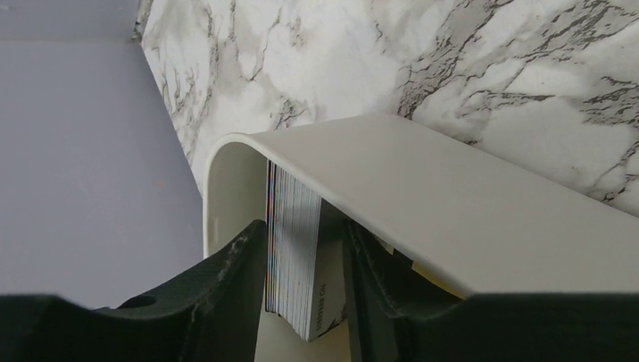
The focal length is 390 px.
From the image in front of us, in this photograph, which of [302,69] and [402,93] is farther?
[302,69]

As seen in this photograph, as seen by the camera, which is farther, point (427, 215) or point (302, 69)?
point (302, 69)

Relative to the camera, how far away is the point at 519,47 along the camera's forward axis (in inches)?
5.01

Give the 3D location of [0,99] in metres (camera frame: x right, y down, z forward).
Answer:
(-0.275, -0.070, 0.335)

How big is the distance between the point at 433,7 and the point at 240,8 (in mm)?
136

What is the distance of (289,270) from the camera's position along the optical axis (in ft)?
0.484

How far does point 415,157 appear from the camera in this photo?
0.419 ft

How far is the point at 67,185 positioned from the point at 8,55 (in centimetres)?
13.2

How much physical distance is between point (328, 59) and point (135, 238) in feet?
0.856

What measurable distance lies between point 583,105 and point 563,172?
0.022 m

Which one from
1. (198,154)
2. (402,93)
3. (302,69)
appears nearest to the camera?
(402,93)

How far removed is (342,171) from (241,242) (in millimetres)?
37

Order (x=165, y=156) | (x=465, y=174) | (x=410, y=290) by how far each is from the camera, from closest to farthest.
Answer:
(x=410, y=290)
(x=465, y=174)
(x=165, y=156)

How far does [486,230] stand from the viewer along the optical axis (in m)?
0.094

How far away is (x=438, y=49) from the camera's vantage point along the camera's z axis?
0.149 m

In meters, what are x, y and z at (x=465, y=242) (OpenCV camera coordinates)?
(0.033, 0.014, 0.088)

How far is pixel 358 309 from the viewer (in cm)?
10.3

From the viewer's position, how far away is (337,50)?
188 mm

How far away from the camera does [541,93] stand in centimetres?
12.6

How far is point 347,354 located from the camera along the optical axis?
6.54 inches

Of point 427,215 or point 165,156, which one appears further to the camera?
point 165,156

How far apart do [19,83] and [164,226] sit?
180 millimetres

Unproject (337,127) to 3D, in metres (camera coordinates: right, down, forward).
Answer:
(0.007, -0.020, 0.143)
